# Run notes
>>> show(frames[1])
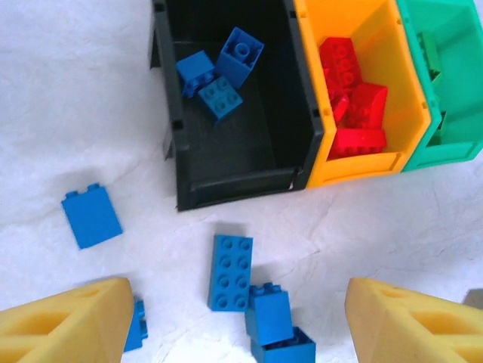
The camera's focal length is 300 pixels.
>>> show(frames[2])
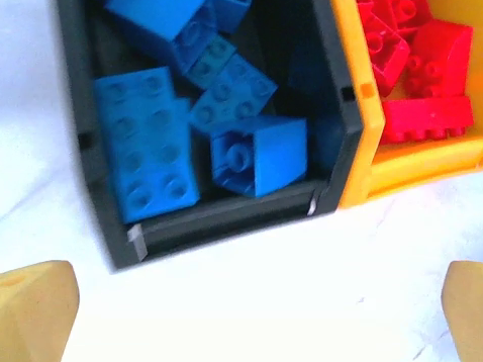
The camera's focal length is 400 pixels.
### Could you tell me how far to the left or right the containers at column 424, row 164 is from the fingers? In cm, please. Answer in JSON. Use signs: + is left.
{"left_cm": -9.7}

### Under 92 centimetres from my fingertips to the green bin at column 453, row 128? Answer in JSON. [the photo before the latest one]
{"estimate": true}

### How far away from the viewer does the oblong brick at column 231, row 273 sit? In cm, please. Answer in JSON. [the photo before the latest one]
{"estimate_cm": 25.5}

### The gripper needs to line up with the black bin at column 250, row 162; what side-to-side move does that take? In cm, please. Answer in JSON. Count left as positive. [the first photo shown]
{"left_cm": -1.3}

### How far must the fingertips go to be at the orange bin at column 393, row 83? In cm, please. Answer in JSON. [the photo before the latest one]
{"estimate_cm": 29.6}

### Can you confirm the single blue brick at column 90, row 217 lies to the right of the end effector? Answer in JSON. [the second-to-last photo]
{"estimate": false}

